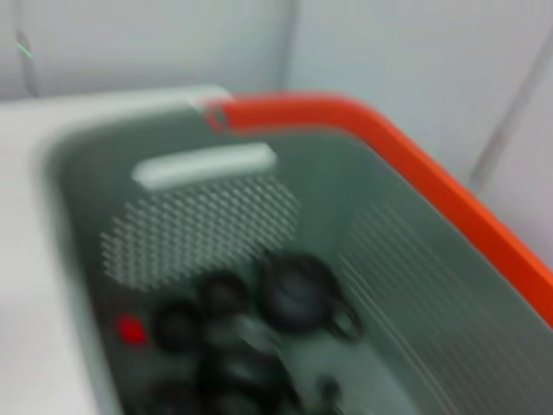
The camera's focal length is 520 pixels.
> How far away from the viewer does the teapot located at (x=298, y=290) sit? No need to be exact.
~48 cm
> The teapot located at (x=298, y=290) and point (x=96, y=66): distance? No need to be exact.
~41 cm
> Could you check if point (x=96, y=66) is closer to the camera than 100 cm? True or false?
true
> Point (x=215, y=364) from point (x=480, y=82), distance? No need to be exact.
~35 cm
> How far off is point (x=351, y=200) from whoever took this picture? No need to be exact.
~49 cm
